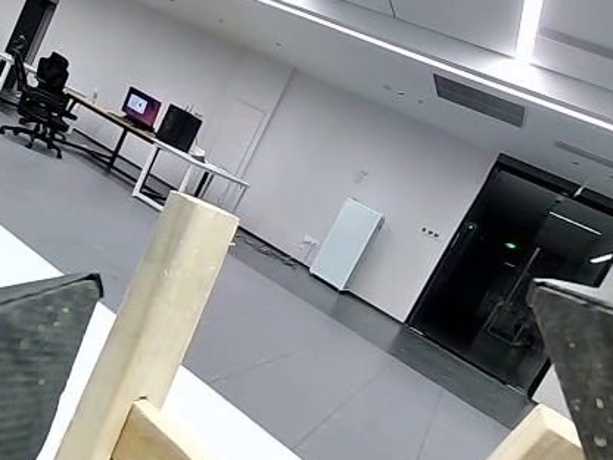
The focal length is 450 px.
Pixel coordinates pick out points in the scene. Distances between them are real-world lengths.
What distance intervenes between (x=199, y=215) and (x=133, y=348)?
0.06 metres

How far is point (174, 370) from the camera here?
0.21 meters

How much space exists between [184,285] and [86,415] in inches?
2.67

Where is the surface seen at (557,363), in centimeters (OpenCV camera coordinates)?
(4.8, 2.5, 8.2)

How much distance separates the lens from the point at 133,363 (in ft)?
0.63

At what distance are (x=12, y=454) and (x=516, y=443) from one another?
0.14 metres

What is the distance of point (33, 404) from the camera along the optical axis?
0.238 ft

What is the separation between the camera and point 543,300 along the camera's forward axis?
8.7 centimetres

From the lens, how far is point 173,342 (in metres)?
0.21

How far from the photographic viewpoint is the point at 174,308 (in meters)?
0.20

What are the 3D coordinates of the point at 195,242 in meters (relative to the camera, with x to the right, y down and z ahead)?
(-0.050, 0.006, 0.202)

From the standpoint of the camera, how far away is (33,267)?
24.19 inches

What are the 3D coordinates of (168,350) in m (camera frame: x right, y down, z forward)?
(-0.064, 0.056, 0.206)

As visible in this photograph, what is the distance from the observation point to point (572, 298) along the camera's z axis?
7.8 centimetres

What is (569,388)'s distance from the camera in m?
0.08

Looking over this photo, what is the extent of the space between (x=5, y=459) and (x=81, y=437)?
0.14 meters
